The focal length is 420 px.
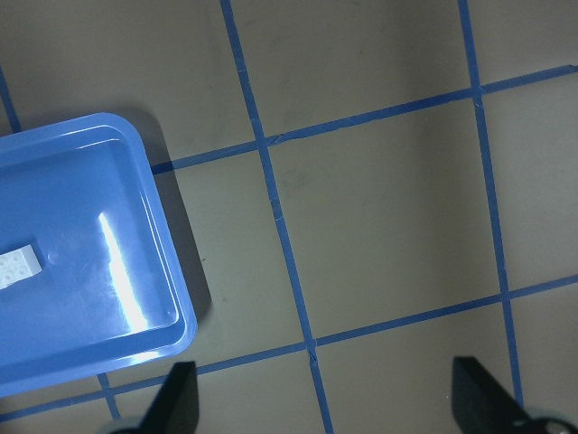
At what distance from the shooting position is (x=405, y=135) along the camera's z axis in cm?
45.7

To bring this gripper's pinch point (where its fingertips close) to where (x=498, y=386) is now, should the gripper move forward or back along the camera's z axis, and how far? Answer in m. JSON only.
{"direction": "back", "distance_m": 0.038}

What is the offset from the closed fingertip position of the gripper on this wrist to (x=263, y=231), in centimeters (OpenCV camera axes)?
(-4.3, -4.1, 31.0)

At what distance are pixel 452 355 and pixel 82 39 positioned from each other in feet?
1.779

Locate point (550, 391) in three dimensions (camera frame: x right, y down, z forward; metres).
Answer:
(0.327, 0.220, 0.525)

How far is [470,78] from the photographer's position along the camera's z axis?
1.471 ft

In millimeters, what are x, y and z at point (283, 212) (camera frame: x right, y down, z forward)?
(-9, -6, 467)

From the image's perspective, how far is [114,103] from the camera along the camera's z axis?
1.436ft

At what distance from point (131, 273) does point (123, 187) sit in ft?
0.318

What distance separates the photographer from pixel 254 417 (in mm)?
514

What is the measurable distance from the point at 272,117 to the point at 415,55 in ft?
0.540

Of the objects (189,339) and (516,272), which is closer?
(189,339)

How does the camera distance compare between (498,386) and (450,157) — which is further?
(450,157)

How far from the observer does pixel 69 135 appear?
0.415 metres

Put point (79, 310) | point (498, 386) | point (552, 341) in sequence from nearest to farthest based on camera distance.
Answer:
point (498, 386)
point (79, 310)
point (552, 341)

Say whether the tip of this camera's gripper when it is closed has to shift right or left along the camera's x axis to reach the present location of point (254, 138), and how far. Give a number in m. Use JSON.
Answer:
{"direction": "left", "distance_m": 0.051}

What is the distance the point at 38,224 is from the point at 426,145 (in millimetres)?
433

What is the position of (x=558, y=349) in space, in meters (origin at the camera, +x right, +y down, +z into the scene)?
(0.330, 0.163, 0.515)

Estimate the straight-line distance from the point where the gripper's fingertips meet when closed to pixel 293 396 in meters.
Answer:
0.385

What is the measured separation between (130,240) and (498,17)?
1.509ft

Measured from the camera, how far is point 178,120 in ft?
1.455

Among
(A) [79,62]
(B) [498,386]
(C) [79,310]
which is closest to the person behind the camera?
(B) [498,386]

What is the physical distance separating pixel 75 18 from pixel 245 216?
263mm

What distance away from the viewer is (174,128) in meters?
0.445

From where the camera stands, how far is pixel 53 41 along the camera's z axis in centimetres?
42.4

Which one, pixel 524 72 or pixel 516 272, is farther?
pixel 516 272

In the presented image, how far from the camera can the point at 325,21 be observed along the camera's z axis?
431 millimetres
